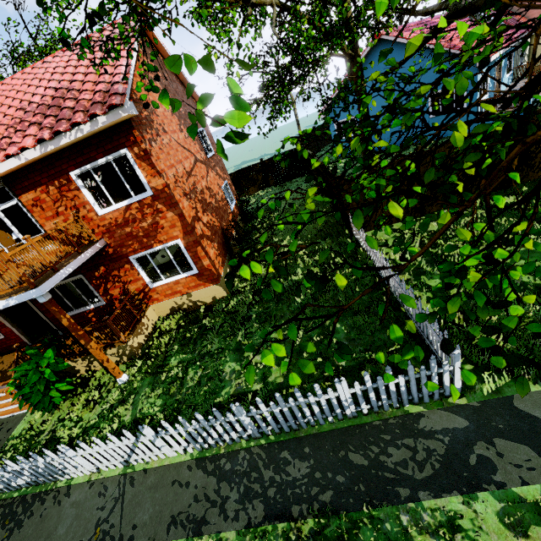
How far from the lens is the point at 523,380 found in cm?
171

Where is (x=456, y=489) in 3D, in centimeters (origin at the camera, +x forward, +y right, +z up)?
(396, 271, -321)

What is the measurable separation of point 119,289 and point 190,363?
173 inches

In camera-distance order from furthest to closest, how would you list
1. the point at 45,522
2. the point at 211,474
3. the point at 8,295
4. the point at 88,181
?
the point at 88,181 → the point at 8,295 → the point at 45,522 → the point at 211,474

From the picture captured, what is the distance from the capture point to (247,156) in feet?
175

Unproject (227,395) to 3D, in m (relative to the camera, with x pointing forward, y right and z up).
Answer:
(6.73, -1.06, -3.10)

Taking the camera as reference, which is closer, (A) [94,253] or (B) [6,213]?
(A) [94,253]

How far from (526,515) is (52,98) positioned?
13.6 metres

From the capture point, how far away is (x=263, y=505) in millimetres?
4625

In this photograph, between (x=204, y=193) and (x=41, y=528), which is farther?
(x=204, y=193)

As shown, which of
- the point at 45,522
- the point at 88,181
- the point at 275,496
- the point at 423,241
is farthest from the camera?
the point at 423,241

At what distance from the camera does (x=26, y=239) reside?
6.83m

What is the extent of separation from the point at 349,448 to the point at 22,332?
44.0 ft

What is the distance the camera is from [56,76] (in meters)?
8.91

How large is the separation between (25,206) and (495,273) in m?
13.8

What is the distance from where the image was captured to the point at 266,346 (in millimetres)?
7609

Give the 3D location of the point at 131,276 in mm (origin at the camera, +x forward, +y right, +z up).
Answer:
(9906, -5092, -232)

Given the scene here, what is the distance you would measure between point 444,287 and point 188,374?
7.36 meters

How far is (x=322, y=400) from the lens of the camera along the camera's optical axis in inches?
197

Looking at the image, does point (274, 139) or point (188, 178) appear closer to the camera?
point (188, 178)

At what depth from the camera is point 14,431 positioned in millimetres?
8391

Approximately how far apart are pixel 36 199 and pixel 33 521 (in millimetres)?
8356

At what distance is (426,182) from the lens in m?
2.39
